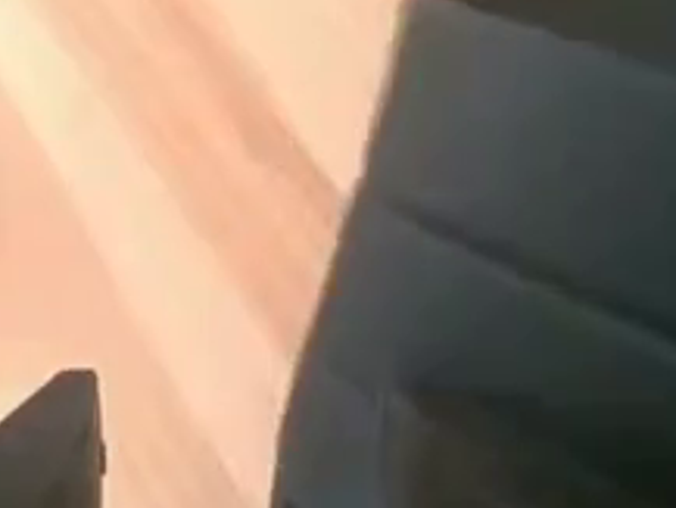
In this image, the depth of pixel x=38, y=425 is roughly 9 cm.
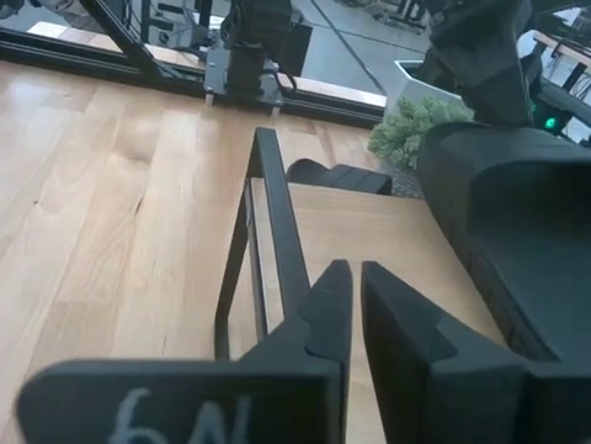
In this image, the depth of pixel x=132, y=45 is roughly 60 cm.
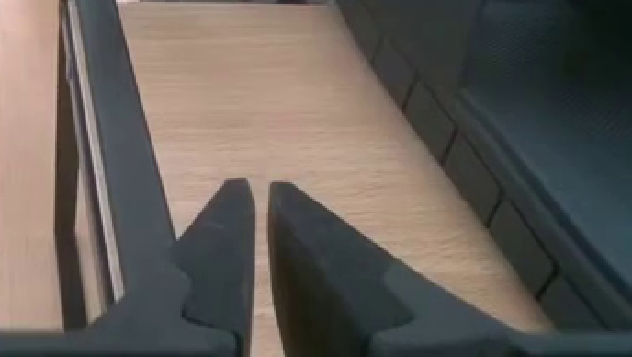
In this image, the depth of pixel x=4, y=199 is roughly 31 cm.
